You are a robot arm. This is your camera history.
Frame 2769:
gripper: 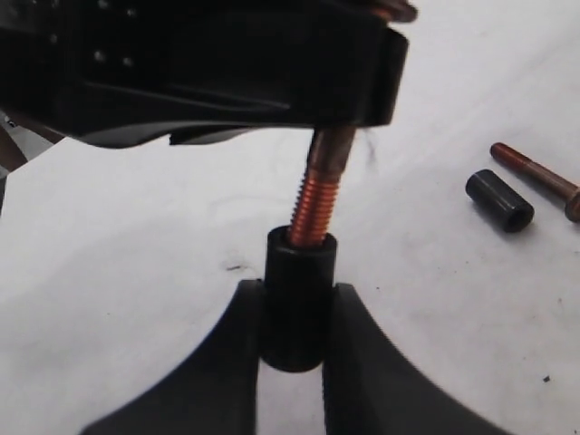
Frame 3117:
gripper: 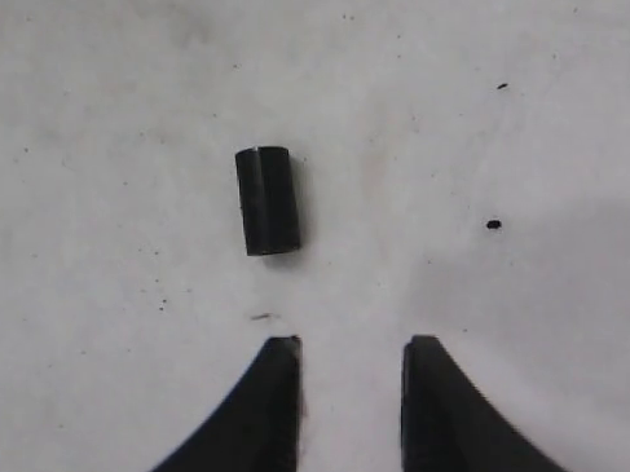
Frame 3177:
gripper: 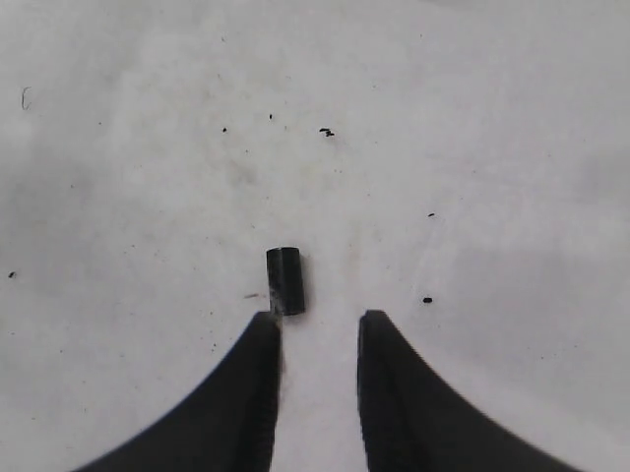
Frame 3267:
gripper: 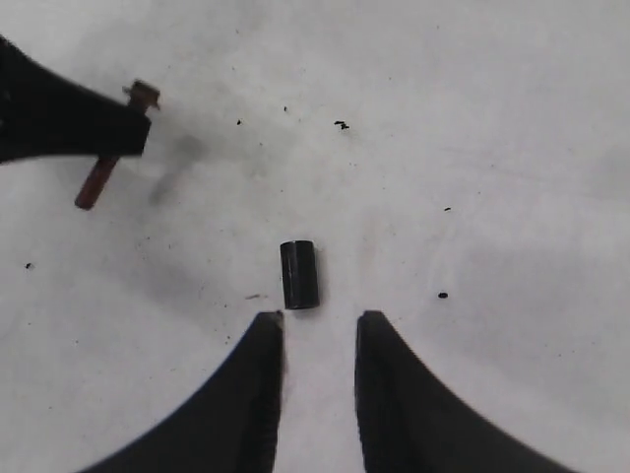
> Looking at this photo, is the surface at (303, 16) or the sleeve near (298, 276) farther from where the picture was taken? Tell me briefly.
Looks like the surface at (303, 16).
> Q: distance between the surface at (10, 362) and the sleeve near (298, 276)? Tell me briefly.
roughly 17.9 centimetres
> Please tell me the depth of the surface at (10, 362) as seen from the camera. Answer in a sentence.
It's roughly 28.0 centimetres from the lens.
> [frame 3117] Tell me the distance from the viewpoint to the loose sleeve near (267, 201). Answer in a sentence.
Its depth is about 20.4 centimetres.
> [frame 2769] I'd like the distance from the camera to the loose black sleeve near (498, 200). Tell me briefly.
About 22.7 centimetres.
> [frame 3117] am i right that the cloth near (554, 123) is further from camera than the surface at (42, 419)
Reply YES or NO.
NO
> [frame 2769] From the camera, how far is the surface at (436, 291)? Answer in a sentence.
I'd say 22.0 centimetres.
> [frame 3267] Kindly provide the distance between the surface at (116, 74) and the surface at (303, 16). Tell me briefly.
12.6 centimetres or so.
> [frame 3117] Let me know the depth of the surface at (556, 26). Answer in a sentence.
Its depth is about 20.0 centimetres.
